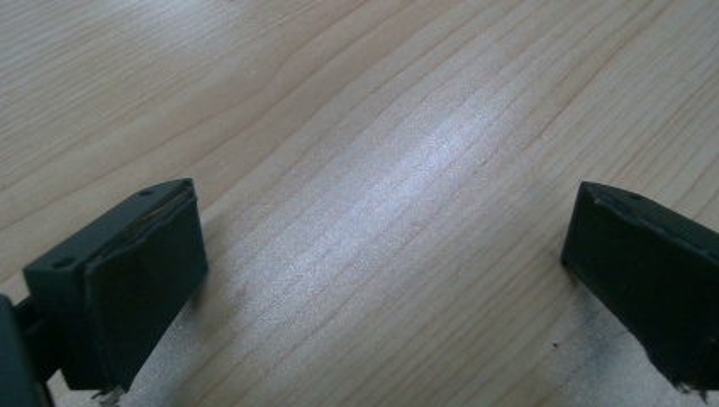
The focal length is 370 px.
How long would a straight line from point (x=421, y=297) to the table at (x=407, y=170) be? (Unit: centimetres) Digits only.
3.7
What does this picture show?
It shows a light wood-grain surface with a soft glare on it, seen between the two dark jaws of a gripper.
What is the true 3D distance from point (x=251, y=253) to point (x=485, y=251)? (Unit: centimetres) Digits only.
6.3
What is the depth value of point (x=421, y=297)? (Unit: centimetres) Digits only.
9.6
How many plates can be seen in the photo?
There are no plates in view.
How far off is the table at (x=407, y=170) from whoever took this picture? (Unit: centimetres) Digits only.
10.9
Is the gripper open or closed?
Wide open
